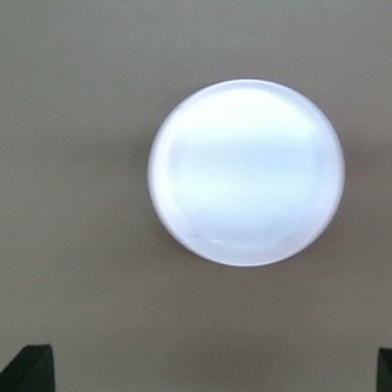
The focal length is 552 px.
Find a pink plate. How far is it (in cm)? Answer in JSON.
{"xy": [247, 175], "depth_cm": 53.9}
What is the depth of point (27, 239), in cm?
54.8
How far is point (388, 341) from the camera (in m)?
0.585
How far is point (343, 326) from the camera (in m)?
0.580
